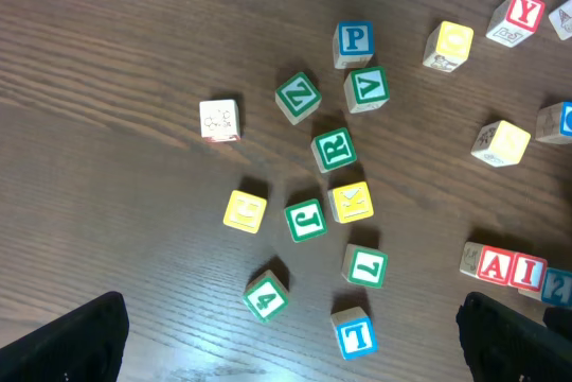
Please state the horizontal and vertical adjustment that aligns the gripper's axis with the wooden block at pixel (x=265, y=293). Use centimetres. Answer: 2.0 cm left and 13.1 cm down
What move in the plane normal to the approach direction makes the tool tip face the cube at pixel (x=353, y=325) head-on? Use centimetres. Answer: 5.3 cm right and 15.6 cm down
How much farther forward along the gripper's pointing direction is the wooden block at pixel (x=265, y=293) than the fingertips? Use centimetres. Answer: ~15.0 cm
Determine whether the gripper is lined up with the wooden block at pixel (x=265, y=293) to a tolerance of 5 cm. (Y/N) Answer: N
